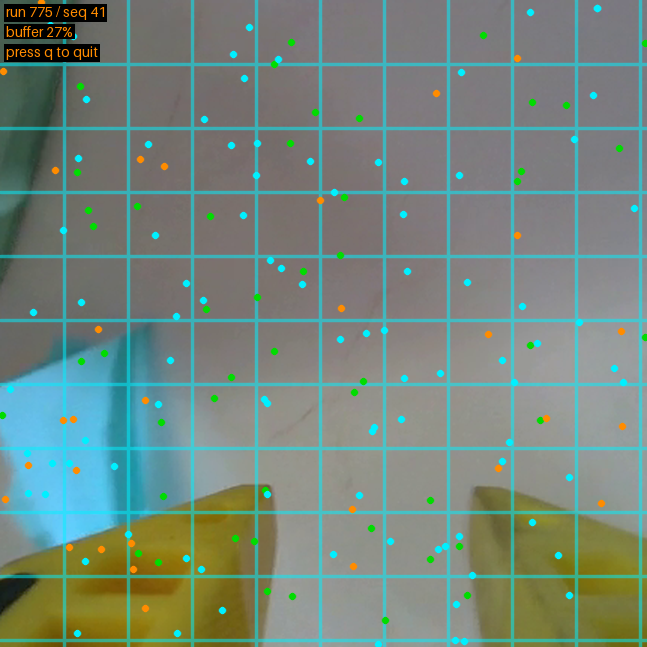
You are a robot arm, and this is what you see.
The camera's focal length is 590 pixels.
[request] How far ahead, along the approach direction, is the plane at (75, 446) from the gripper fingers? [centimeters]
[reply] 16.1
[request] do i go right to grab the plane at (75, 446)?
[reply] nope
